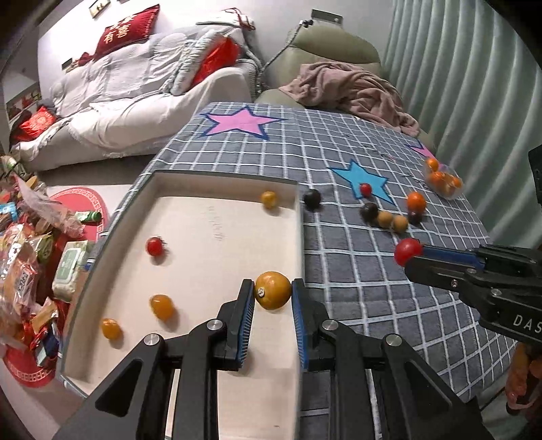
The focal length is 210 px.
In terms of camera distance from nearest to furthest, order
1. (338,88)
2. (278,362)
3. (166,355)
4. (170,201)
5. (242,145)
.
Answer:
(166,355), (278,362), (170,201), (242,145), (338,88)

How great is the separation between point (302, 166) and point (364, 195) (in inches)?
4.60

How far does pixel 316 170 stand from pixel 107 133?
50.87 inches

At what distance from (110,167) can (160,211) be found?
144.7cm

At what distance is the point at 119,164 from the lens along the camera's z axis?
116.3 cm

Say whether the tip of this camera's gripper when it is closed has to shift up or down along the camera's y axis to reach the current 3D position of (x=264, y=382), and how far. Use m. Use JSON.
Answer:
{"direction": "down", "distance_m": 0.091}

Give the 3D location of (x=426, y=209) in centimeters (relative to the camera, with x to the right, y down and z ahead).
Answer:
(28.8, -4.1, 31.6)

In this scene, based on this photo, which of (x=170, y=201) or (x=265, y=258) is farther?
(x=170, y=201)

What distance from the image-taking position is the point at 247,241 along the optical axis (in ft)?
0.76

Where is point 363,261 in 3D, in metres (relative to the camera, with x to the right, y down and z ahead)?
(0.109, 0.036, 0.234)

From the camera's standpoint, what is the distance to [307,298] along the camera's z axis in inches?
3.89

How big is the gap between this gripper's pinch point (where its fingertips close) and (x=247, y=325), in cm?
4.7

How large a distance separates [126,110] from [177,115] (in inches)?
15.48

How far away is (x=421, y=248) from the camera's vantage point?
0.410 ft

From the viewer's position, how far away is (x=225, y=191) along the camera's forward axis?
0.27 meters

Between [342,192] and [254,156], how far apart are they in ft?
0.55

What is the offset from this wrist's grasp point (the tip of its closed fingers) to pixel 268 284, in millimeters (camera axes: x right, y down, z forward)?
(-2, -6, -21)

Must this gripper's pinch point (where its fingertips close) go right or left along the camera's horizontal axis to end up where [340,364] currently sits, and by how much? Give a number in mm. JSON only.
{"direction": "right", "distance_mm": 23}

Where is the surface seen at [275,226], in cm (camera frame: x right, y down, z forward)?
(0.3, -0.6, 25.1)

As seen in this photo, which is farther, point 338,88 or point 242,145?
point 338,88

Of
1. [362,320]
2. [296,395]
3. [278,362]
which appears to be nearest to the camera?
[296,395]

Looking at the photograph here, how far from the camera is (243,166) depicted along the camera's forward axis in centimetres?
33.3

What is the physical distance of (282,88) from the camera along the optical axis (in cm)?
86.3

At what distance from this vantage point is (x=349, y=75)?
0.77 meters

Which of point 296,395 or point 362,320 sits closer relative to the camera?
point 296,395

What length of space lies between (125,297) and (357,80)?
116.5cm

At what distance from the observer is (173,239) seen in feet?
0.73
